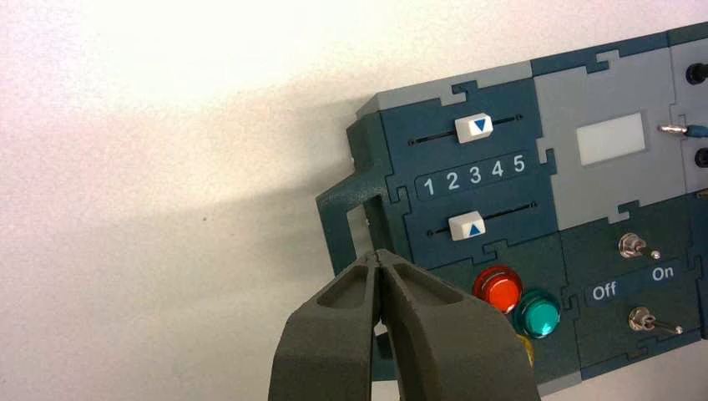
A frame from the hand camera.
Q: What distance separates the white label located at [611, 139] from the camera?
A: 0.237 m
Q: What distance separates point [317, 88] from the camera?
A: 0.290 m
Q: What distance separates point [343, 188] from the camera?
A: 0.214 m
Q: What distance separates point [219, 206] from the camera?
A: 0.286 m
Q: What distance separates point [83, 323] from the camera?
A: 0.278 m
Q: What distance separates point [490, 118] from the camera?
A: 0.206 m
